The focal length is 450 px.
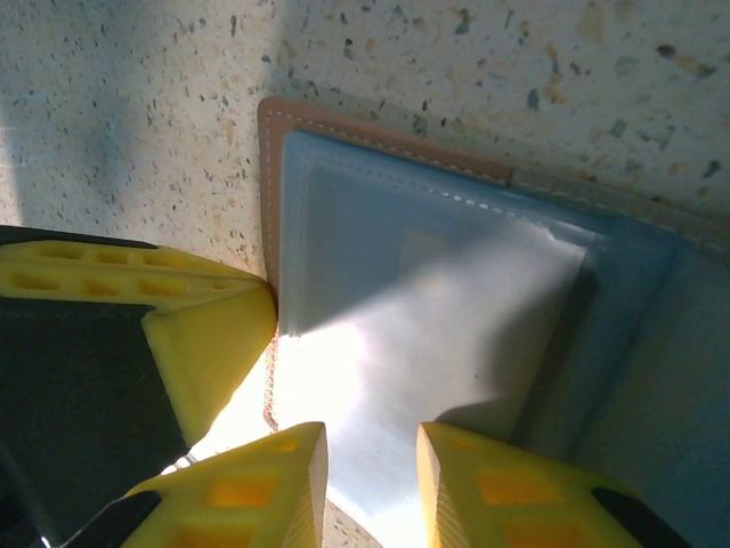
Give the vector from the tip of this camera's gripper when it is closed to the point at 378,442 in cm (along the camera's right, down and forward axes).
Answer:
(0.1, 0.5, 1.5)

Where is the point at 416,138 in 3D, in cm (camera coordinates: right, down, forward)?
(0.9, -2.6, 8.3)

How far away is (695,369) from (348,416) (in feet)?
0.246

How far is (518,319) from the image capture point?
0.072m

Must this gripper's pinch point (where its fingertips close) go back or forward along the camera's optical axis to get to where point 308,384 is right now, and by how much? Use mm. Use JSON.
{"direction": "forward", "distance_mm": 27}

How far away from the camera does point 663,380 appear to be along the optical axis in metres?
0.064

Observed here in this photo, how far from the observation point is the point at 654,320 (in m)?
0.062

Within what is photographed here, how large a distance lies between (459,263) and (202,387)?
63 mm

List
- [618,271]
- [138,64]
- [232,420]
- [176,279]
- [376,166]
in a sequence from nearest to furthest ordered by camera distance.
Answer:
[618,271], [376,166], [176,279], [138,64], [232,420]

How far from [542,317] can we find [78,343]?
8.3 cm

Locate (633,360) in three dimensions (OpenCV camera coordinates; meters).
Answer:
(0.039, 0.012, 0.065)

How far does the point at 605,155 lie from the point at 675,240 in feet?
0.050

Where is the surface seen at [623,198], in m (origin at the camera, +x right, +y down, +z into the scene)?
(0.038, -0.012, 0.065)

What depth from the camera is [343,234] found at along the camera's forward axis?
9.3 centimetres

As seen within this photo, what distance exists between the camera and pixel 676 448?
0.215ft

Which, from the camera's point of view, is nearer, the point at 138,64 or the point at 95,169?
the point at 138,64

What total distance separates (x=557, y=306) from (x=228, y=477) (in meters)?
0.058

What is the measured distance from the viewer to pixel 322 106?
0.311ft

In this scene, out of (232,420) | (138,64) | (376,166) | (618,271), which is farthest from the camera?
(232,420)

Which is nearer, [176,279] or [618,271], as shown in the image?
[618,271]

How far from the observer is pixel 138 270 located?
0.107m

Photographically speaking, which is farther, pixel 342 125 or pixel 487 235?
pixel 342 125

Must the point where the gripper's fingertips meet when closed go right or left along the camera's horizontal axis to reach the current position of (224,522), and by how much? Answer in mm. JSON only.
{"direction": "left", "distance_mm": 20}

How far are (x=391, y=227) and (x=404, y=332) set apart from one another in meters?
0.021

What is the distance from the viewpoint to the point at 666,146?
0.060 m

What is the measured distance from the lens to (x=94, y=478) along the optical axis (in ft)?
0.304

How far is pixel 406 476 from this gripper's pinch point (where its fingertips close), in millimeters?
20
